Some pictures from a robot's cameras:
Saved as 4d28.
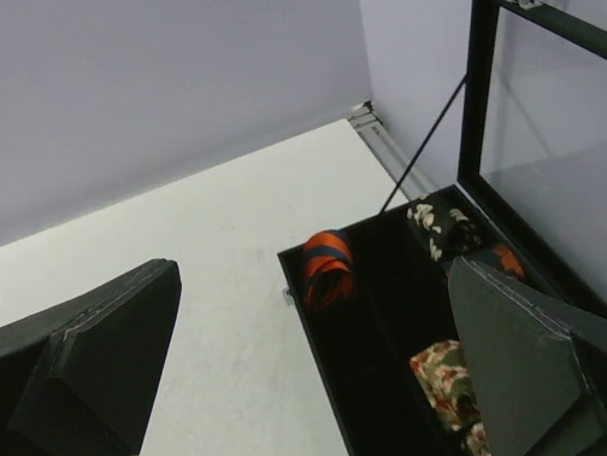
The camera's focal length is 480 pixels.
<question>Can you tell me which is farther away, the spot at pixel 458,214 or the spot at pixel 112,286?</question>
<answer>The spot at pixel 458,214</answer>
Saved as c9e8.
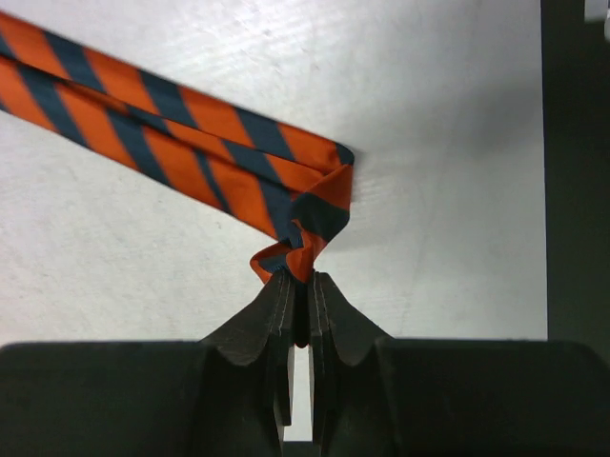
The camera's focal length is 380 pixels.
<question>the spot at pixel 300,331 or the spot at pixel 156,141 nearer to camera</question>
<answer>The spot at pixel 300,331</answer>
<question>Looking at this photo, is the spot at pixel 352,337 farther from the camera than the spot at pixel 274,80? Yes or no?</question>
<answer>No</answer>
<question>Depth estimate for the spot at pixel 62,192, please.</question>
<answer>26 cm</answer>
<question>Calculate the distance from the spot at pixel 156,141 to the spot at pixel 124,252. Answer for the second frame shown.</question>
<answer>10 cm</answer>
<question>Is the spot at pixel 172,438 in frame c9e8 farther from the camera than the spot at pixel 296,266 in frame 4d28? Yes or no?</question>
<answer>No</answer>
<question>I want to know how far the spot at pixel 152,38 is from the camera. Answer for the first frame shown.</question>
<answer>69 cm</answer>
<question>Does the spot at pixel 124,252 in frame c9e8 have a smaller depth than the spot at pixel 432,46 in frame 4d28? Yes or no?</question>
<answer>Yes</answer>
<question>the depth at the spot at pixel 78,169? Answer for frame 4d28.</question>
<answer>80 cm</answer>
